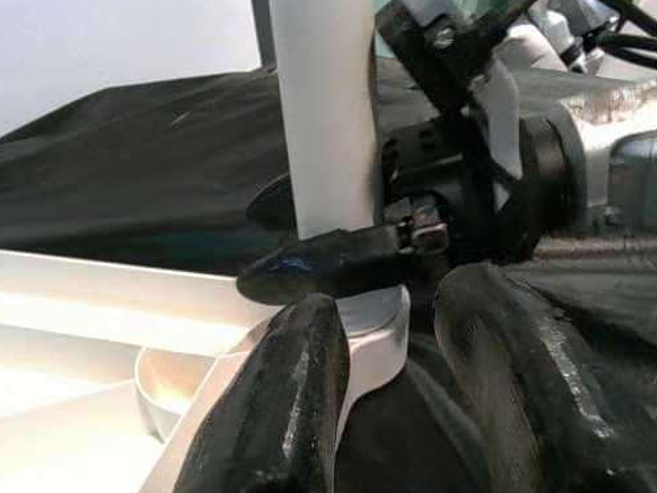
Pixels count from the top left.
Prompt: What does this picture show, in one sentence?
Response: Seen from just behind a pair of black gripper fingers, another robot arm has its dark gripper around an upright white post joined to a white frame, with black sheeting behind.

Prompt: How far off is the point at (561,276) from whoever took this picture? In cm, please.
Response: 28.7 cm.

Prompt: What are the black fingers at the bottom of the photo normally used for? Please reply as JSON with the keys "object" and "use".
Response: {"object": "black gripper fingers", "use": "grasping and holding objects"}

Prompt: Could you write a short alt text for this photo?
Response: A black robot gripper reaches around a white post above a dark sheet.

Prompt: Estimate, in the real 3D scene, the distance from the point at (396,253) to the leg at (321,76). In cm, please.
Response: 7.0 cm.

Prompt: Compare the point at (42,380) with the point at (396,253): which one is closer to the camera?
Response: The point at (396,253).

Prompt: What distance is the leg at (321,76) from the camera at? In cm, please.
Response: 19.1 cm.

